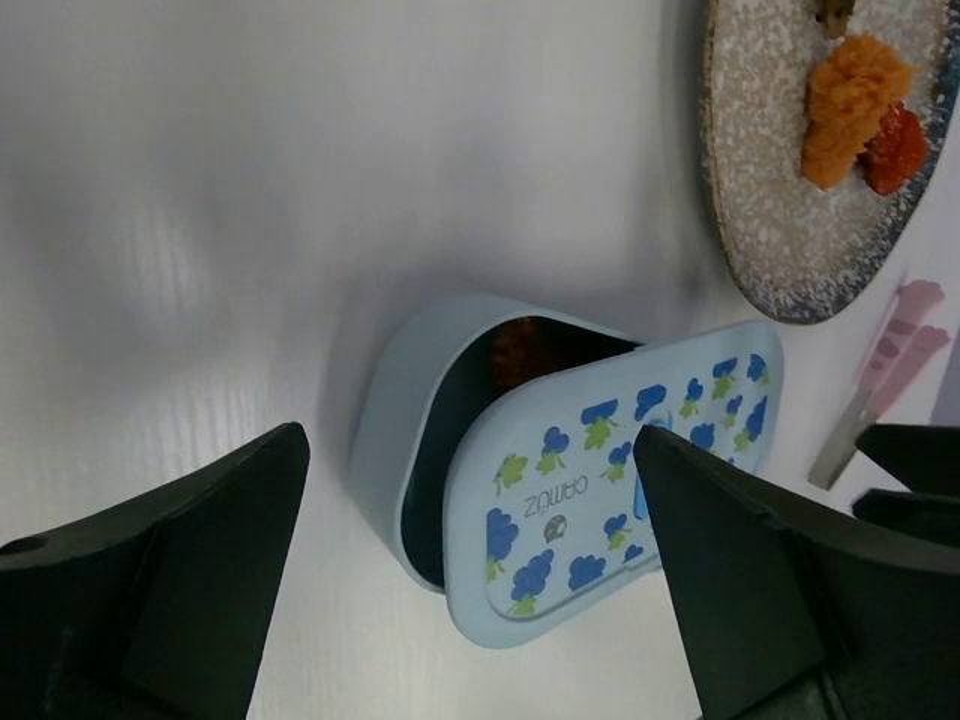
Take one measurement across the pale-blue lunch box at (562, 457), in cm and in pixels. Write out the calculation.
True span ~ 11.4 cm
Edges: (546, 630), (576, 319)
Apparent span = sqrt((576 - 546)**2 + (630 - 319)**2) = 312 px
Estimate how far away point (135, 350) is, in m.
0.158
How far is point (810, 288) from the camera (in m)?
0.347
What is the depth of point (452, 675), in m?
0.271
